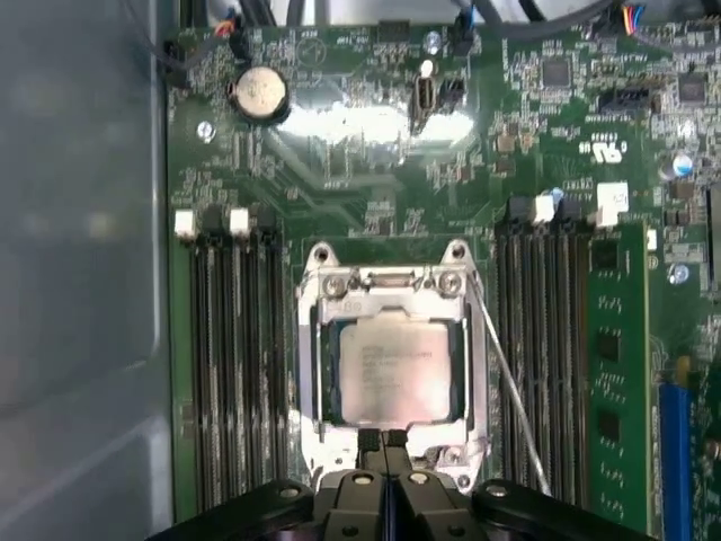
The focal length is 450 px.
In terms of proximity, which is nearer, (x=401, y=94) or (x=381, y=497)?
(x=381, y=497)

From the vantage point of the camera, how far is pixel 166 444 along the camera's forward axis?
0.18 metres

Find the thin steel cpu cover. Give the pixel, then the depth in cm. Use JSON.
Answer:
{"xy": [389, 285], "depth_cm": 17.7}

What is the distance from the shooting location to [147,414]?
0.541 feet

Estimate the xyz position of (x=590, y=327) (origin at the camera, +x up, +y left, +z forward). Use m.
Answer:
(-0.020, -0.092, 0.175)

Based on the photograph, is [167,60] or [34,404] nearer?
[34,404]

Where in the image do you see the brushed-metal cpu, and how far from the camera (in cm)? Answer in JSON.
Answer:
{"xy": [391, 367], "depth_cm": 17.5}

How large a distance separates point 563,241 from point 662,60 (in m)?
0.09

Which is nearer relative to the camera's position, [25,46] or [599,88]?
[25,46]

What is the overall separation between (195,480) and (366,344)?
8.9cm

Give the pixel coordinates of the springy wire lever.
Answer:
(515, 395)

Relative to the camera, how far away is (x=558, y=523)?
9.4 cm

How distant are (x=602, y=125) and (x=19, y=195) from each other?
8.06 inches

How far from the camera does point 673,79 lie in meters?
0.19

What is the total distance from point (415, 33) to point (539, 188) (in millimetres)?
83

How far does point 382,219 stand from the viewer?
0.18 m

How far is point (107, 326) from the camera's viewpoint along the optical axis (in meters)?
0.14

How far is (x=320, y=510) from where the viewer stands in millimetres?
108

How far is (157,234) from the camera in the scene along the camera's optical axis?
176mm

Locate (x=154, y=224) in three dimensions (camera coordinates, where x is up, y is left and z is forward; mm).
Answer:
(20, 80, 176)
